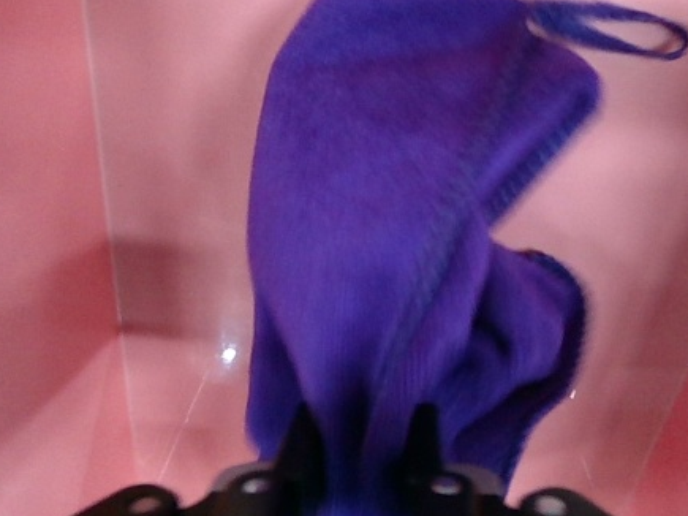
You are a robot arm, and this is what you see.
the cloth located at 393,184 distance from lens: 5.7 inches.
the surface at 628,379 depth estimate: 9.0 inches.
closest to lens, the surface at 489,26 or the surface at 187,341: The surface at 489,26.
deeper object, the surface at 89,100 vs the surface at 220,421: The surface at 220,421.
range the cloth located at 393,184 to the surface at 628,379: 5.7 inches.
farthest of the surface at 606,208 and the surface at 445,53: The surface at 606,208.
